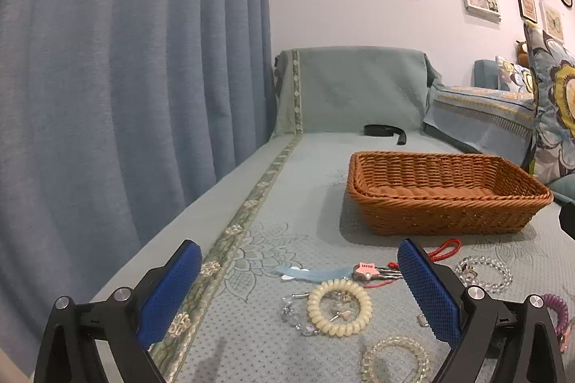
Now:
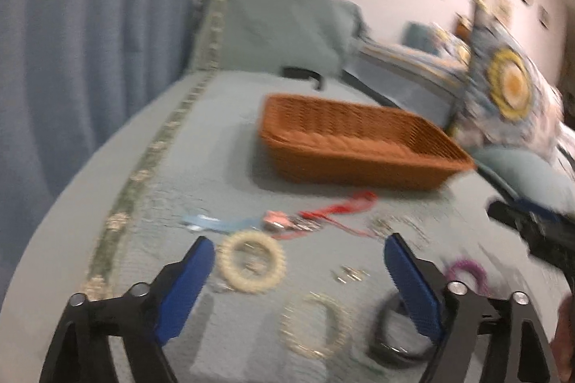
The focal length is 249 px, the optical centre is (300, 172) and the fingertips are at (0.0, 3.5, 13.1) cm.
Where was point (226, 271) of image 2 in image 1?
[316, 316]
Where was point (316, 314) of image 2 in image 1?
[396, 356]
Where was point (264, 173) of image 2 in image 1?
[355, 229]
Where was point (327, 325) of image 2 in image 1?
[406, 367]
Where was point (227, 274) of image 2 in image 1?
[316, 319]
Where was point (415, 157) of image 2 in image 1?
[495, 198]
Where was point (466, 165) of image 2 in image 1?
[544, 199]
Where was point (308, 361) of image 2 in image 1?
out of view
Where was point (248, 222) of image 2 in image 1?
[339, 273]
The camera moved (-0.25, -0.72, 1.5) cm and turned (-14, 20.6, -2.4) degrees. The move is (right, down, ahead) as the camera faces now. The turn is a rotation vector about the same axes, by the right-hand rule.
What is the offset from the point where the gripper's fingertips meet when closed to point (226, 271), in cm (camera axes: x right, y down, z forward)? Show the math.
Same point in image 1: (316, 316)
Lens distortion: too large to triangulate
Estimated depth ≈ 17.0 cm
Right of the camera ≈ -5.5 cm
Down from the camera ≈ 7.4 cm
From the fingertips = (right, down, depth) - fingertips = (-5.5, 7.4, 17.0) - (0.0, 3.5, 13.1) = (-5.5, 3.9, 3.9) cm
If I closed now, would that point be between the fingertips? no
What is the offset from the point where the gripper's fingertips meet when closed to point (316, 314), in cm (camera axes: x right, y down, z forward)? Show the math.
Same point in image 1: (396, 356)
Lens distortion: too large to triangulate
Estimated depth ≈ 16.0 cm
Right of the camera ≈ 1.2 cm
Down from the camera ≈ 10.3 cm
From the fingertips = (right, down, depth) - fingertips = (1.2, 10.3, 16.0) - (0.0, 3.5, 13.1) = (1.2, 6.8, 2.9) cm
If I closed now, would that point be between the fingertips? no
